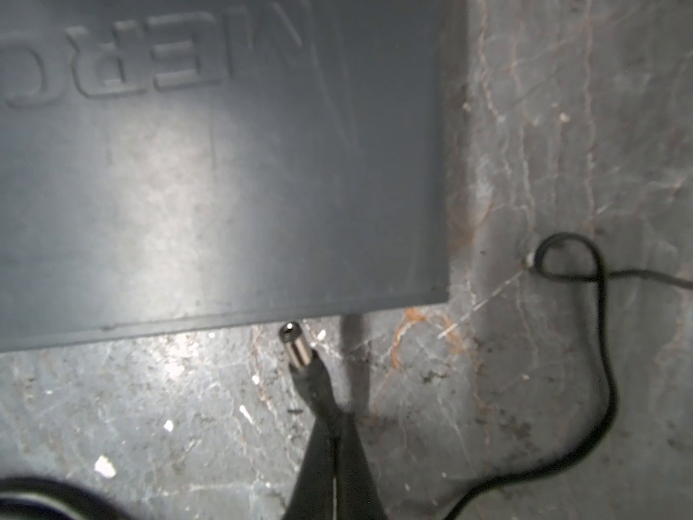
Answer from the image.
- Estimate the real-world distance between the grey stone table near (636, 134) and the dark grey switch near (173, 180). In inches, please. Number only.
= 4.8
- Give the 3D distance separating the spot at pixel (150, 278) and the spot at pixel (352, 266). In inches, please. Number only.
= 1.7
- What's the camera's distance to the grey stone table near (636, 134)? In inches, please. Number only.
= 3.3
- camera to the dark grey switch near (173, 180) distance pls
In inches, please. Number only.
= 2.3
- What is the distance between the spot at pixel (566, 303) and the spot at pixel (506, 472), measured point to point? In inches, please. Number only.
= 2.3
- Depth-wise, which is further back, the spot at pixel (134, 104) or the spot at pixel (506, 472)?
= spot at pixel (506, 472)
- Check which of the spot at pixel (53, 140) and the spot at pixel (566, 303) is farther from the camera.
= spot at pixel (566, 303)
